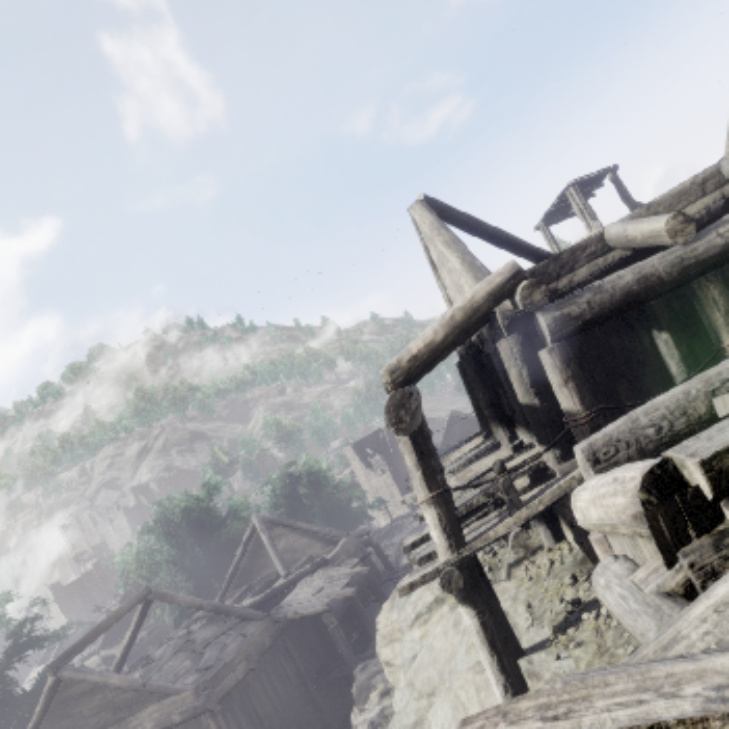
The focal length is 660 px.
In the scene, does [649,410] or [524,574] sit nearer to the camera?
[649,410]

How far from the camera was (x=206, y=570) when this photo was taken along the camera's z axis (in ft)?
152

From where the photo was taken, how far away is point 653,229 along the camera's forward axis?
9.14 meters

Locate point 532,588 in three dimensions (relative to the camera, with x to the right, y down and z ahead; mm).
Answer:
(3459, 4548, 13582)

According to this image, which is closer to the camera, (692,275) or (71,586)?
(692,275)

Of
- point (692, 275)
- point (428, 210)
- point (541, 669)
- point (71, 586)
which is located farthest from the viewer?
point (71, 586)

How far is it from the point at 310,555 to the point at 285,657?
32.0ft

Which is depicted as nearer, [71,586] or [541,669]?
[541,669]

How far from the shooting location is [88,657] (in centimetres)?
5246

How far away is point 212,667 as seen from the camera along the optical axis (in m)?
23.6

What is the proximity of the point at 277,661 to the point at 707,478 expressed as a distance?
1002 inches

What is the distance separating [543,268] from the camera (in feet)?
36.5

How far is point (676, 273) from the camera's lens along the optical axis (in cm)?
865

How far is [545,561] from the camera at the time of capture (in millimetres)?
13578

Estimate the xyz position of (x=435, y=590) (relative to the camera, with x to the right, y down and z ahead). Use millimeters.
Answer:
(1941, 6034, 18032)

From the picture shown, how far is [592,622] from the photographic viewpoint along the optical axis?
35.3ft

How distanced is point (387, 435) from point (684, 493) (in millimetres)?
64322

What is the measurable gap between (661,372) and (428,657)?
8.05m

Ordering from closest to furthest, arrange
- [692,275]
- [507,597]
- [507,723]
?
[507,723]
[692,275]
[507,597]

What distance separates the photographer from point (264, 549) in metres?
36.9

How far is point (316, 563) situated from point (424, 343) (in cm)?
2343

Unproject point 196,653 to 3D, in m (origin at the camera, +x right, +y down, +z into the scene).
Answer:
(-5.83, 10.09, 24.31)

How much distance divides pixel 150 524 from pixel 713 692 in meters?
48.2
